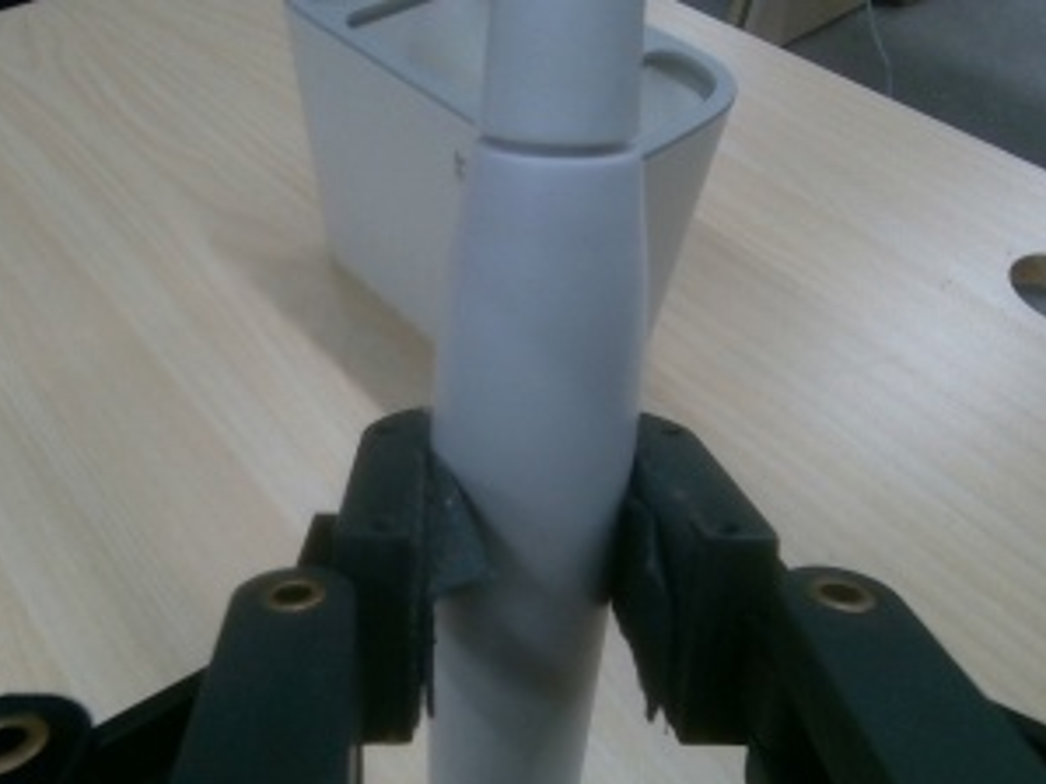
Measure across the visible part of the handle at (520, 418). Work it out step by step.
Real size ≈ 2.3 cm
Opposite edges: (435, 411), (634, 428)
Apparent size = √((634 - 435)² + (428 - 411)²) = 200 px
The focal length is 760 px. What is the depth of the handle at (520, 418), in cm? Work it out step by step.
Distance from the camera = focal length × real size / apparent size = 760 × 2.3 / 200 = 8.7 cm
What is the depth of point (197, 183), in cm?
36.7
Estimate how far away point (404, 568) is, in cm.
7.2
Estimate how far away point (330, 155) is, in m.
0.28
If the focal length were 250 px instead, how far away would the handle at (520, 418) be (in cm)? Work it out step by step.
Distance from the camera = focal length × real size / apparent size = 250 × 2.3 / 200 = 2.9 cm
